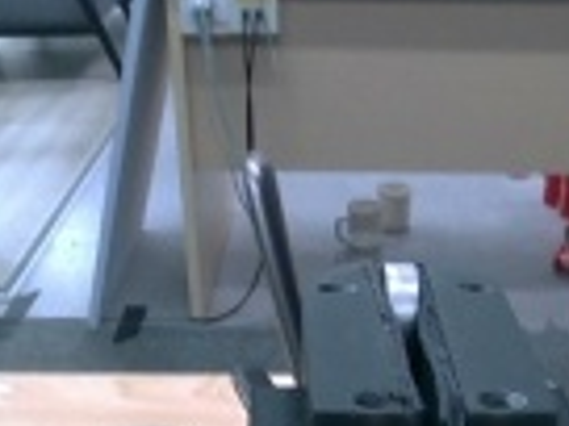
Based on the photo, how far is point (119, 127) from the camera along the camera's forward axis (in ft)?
5.796

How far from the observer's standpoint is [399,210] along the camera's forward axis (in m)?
2.244

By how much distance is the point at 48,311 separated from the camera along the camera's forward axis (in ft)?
6.383

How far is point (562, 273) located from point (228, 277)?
0.755 meters

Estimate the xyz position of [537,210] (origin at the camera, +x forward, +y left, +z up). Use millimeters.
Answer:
(2346, -659, 4)

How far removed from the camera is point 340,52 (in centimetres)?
163.4

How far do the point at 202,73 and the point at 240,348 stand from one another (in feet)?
1.759

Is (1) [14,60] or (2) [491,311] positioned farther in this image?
(1) [14,60]

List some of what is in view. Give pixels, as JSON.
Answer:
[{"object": "thin silver utensil handle", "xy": [399, 286]}]

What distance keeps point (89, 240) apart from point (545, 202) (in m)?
1.182

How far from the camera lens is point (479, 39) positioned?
1.614 meters

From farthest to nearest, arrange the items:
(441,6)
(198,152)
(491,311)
1. (198,152)
2. (441,6)
3. (491,311)

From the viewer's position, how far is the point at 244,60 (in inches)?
64.65

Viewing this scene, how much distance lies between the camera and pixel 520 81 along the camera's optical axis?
5.392ft

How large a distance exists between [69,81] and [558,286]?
2.145 m

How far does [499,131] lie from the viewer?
1.688 m

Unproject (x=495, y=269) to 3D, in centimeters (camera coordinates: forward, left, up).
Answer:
(206.6, -48.6, -13.1)
